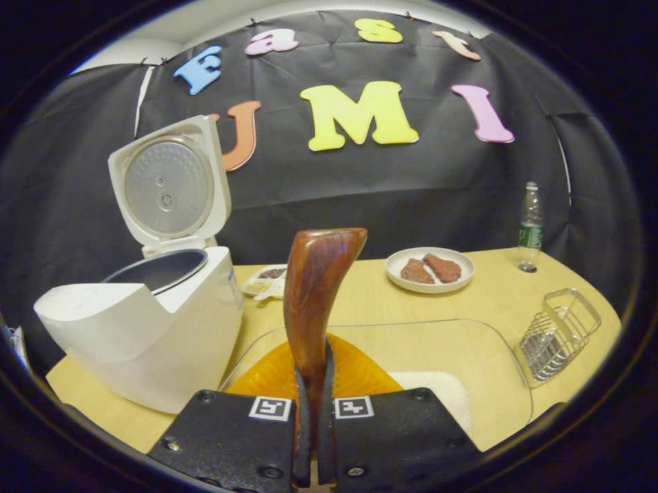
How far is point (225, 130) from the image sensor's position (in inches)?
23.35

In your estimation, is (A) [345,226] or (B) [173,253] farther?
(A) [345,226]

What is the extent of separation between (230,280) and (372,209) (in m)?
0.495

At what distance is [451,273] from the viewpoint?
418 mm

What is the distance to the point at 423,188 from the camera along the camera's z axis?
614mm

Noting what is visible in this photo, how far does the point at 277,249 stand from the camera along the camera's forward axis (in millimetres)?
699

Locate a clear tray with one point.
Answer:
[488, 343]

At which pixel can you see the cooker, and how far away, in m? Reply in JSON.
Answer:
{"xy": [144, 329], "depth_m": 0.086}

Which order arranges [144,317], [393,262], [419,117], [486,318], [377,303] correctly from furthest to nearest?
[419,117]
[393,262]
[377,303]
[486,318]
[144,317]

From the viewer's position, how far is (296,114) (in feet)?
1.929

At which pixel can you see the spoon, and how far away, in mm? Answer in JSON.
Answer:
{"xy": [318, 301], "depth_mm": 79}

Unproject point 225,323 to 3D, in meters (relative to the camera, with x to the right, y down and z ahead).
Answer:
(-0.121, 0.104, 0.227)

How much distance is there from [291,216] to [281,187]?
10.7 cm

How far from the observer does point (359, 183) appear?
633 millimetres

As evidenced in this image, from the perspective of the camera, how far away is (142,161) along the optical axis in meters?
0.228

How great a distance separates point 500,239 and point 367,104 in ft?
2.334

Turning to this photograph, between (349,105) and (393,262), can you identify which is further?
(349,105)

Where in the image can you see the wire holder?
[556,336]

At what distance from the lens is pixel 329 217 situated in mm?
664

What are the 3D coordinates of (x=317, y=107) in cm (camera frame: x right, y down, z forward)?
(-2.5, -51.1, 58.1)

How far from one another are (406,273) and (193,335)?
1.384ft
